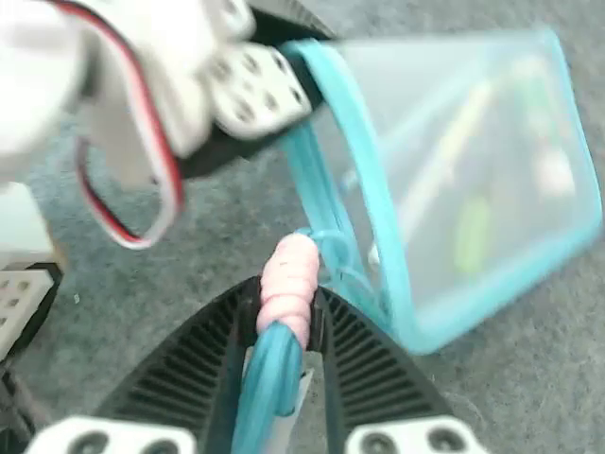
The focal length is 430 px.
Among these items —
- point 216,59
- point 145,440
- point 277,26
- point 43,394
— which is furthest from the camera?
point 43,394

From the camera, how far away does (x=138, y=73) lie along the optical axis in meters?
0.09

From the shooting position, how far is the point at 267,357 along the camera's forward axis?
0.11m

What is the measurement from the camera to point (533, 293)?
27.0cm

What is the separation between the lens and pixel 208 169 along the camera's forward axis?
0.383 feet

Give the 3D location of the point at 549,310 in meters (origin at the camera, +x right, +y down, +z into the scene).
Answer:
(0.150, 0.053, 0.271)

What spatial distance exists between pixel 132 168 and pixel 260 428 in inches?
2.82

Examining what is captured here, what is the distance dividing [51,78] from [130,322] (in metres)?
0.18

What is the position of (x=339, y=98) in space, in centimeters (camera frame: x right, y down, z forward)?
(1.0, -4.6, 15.1)

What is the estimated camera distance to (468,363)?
26.0 cm

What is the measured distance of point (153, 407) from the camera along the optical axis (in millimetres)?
80

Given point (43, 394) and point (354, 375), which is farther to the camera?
point (43, 394)

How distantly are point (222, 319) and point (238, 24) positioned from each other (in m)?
0.07

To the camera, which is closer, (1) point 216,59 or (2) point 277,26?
(1) point 216,59

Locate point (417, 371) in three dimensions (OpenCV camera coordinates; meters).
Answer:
(0.023, 0.032, 0.094)

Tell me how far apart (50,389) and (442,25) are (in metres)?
0.32

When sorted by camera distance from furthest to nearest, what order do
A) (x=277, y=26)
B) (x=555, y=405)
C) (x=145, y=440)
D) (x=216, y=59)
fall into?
(x=555, y=405)
(x=277, y=26)
(x=216, y=59)
(x=145, y=440)

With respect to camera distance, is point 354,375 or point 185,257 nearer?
point 354,375

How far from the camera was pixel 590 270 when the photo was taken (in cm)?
27.8

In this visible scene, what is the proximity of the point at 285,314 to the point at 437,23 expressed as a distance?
9.54 inches

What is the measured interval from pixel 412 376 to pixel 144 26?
0.302ft

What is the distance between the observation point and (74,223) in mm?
238

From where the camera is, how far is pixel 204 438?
2.96 inches
